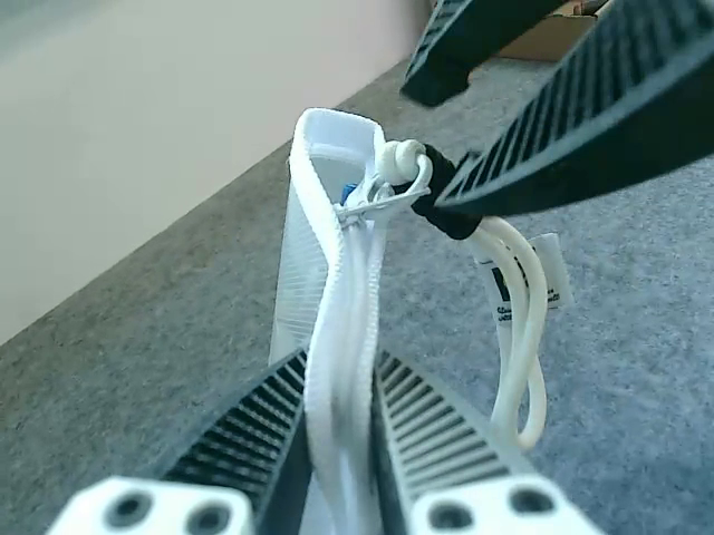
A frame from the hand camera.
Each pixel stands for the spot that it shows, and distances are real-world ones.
spatial distance point (588, 224) to point (610, 326): 94 millimetres
camera range to point (688, 211): 351 millimetres
further back: point (334, 322) or point (190, 33): point (190, 33)
closer to viewer point (588, 224) vs point (456, 446): point (456, 446)
d(point (334, 322), point (456, 446)): 41 millimetres
point (118, 78) depth value: 489 millimetres
point (190, 33) / point (118, 78) distance: 87 millimetres
point (610, 326) z distance from camera: 304 millimetres
